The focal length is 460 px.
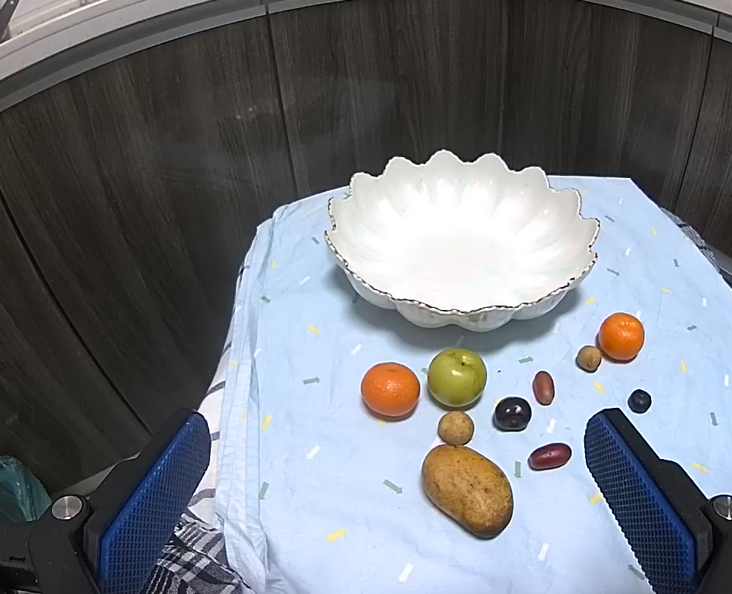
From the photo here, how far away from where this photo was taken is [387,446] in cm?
34.0

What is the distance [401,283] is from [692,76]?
1.613 feet

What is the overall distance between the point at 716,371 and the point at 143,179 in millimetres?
682

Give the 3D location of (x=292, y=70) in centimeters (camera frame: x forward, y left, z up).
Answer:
(55.1, 10.3, 30.1)

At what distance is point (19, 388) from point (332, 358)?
54.0 cm

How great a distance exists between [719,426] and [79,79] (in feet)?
2.432

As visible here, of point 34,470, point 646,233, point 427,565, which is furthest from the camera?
point 34,470

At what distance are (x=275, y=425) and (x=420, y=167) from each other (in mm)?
356

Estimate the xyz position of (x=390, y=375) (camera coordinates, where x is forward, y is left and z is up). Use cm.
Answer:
(34.8, -1.9, -6.1)

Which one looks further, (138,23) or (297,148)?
(297,148)

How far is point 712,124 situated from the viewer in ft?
1.496

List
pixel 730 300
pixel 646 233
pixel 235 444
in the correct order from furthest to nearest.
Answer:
pixel 646 233
pixel 730 300
pixel 235 444

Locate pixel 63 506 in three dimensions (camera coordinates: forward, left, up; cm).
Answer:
(6.8, 6.0, -4.1)

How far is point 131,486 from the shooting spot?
78mm

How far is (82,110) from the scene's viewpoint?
43.0 centimetres

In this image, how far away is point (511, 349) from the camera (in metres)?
0.400

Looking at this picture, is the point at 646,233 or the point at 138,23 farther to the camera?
the point at 646,233

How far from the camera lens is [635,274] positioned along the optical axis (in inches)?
17.84

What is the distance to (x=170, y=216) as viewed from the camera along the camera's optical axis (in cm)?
57.4

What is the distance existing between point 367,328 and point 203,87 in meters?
0.361

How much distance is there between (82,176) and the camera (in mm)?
474

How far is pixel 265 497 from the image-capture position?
31.2 cm

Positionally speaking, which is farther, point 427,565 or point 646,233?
point 646,233
